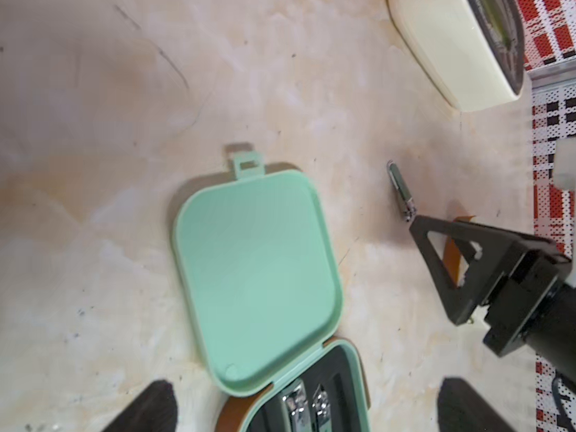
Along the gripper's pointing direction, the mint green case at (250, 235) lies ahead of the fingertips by 11.4 centimeters.
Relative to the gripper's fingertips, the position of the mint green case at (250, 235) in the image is higher.
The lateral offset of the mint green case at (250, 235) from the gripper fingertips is 3.1 centimeters to the left.
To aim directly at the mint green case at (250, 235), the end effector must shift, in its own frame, down.
